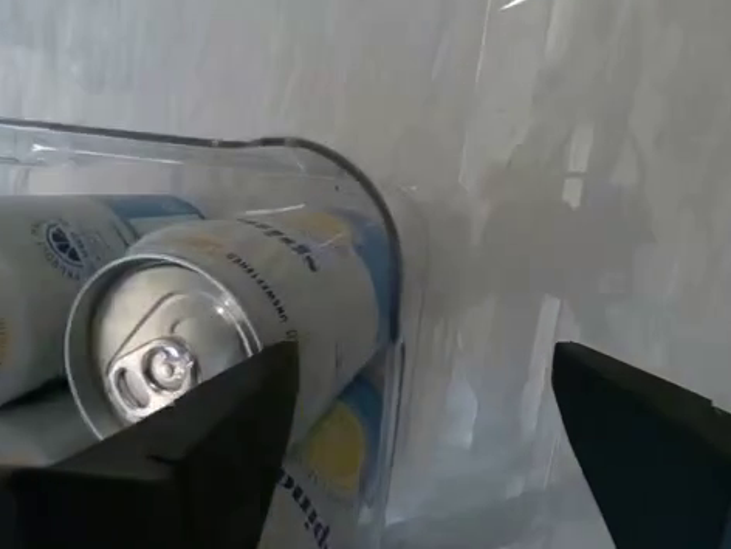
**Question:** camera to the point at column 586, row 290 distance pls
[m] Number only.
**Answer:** 0.210

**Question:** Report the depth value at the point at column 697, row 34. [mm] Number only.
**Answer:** 186

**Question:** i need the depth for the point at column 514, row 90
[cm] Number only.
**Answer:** 20.5

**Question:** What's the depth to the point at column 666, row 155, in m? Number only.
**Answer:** 0.195

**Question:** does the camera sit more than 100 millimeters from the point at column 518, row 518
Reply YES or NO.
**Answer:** YES

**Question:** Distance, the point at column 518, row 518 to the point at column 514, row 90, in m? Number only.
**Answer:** 0.196

